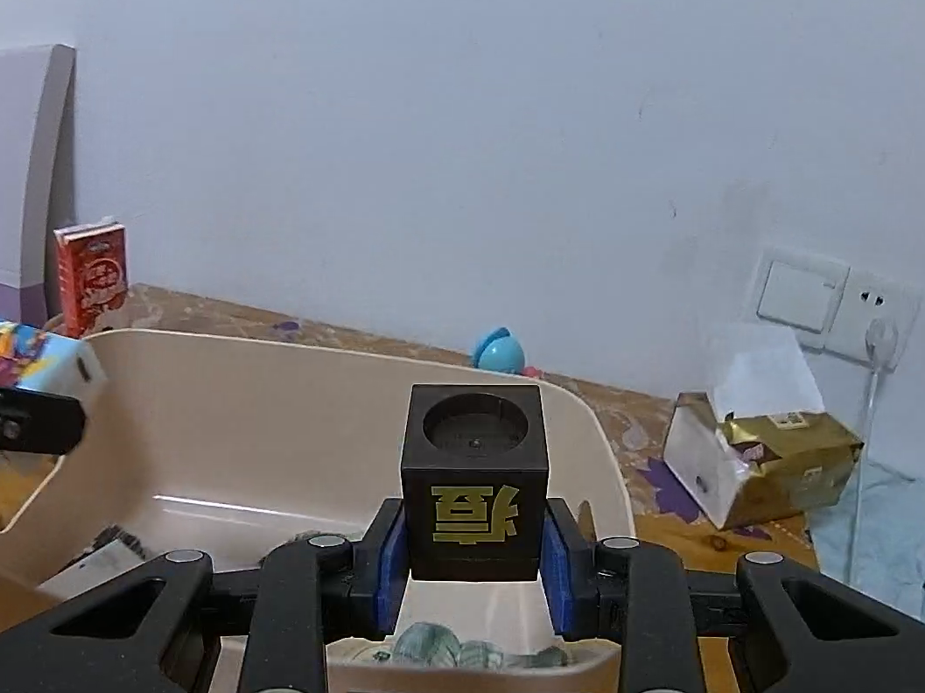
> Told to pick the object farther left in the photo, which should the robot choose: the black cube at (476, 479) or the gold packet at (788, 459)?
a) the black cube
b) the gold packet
a)
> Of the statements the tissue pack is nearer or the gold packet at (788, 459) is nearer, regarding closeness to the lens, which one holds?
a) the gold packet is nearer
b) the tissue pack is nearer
b)
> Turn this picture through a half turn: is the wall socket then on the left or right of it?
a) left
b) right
a)
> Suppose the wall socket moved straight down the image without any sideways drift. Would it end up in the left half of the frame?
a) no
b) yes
a)
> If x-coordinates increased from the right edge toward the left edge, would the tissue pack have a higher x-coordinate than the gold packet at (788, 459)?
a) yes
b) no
a)
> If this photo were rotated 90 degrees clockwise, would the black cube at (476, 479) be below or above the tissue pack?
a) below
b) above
a)
